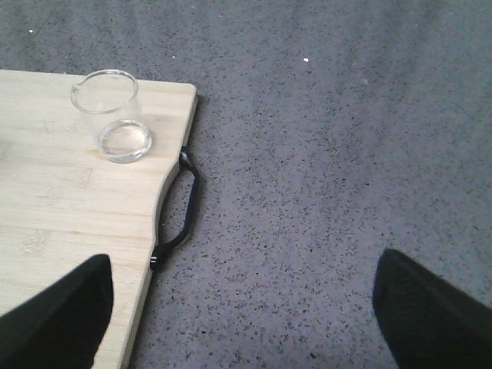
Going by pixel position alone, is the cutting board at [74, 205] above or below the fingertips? above
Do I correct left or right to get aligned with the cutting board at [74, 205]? left
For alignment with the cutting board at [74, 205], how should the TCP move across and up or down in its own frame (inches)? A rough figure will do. left by 5 in and down by 2 in
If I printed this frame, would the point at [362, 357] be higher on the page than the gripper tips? no
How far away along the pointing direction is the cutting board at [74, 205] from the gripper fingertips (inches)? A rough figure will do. about 7 in
